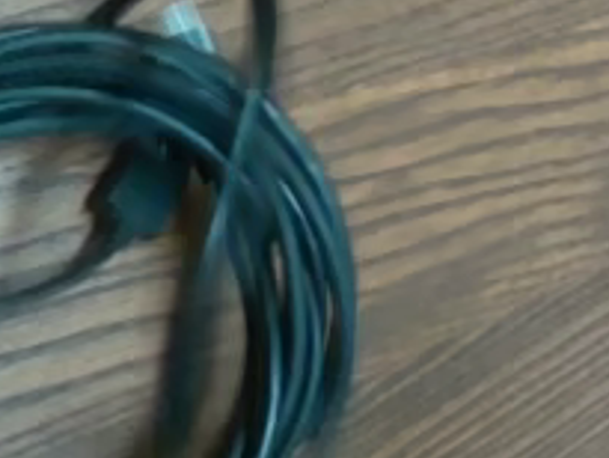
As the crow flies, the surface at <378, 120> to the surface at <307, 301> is 0.058 metres.
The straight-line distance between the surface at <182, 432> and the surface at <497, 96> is 0.138 metres.
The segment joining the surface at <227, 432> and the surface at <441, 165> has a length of 0.099 metres.
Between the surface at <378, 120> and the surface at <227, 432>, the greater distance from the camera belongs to the surface at <378, 120>.
